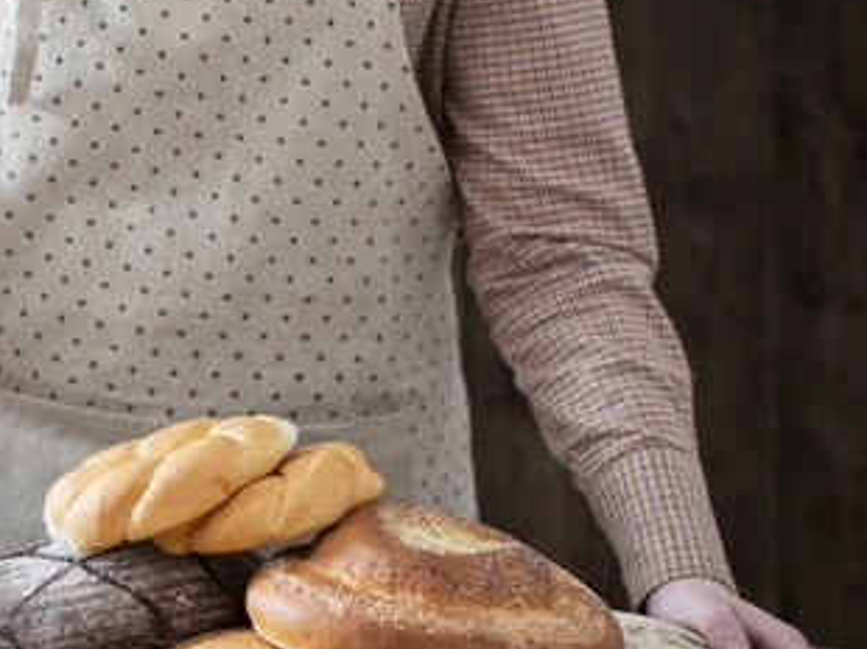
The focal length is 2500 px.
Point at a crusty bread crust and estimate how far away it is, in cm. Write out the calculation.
Location: (437, 611)
Edge pixels: (253, 577), (622, 647)
Size in pixels = sqrt((622 - 253)^2 + (647 - 577)^2) = 376 px
True size ≈ 20.1 cm
Distance = focal length * true size / size in pixels = 2500 * 20.1 / 376 = 133.6 cm
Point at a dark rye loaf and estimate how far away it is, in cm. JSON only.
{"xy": [65, 619], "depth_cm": 141.0}
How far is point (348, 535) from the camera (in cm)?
139.3
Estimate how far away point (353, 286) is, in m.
1.923
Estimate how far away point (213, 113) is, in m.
1.881
